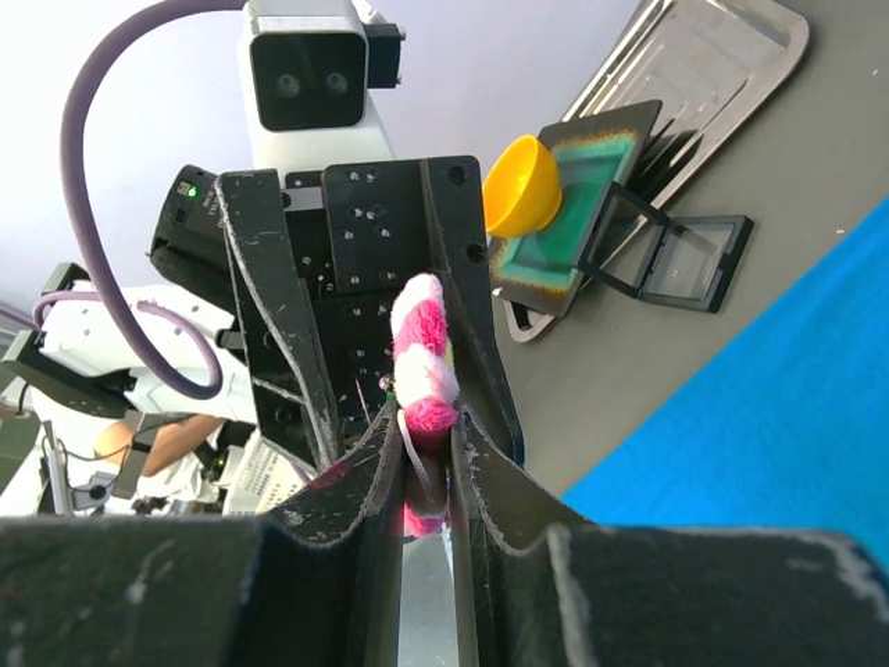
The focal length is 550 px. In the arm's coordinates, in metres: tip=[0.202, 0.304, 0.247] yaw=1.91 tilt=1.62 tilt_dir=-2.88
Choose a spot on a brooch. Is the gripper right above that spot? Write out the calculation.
Brooch: at (421, 373)
Where the gripper would land: (873, 585)
Gap right in the image: about 0.023 m (measured parallel to the ground, though from here the point appears left of the landing spot)
Gap up in the image: about -0.010 m (measured parallel to the ground, though from here the point appears above the landing spot)
Image right, in the arm's axes = (cos(yaw), sin(yaw)) = (cos(1.91), sin(1.91)) = (-0.333, 0.943)
Image up, in the arm's axes = (-sin(yaw), cos(yaw)) = (-0.943, -0.333)
Move = gap right * image right + gap up * image up = 0.023 * (-0.333, 0.943) + (-0.010) * (-0.943, -0.333) = (0.002, 0.025) m
Target = tip + move = (0.202, 0.304) + (0.002, 0.025) = (0.204, 0.329) m
Length of the move = sqrt(0.002^2 + 0.025^2) = 0.025 m
Lined up (within 0.02 m)? 0.025 >= 0.02, so no
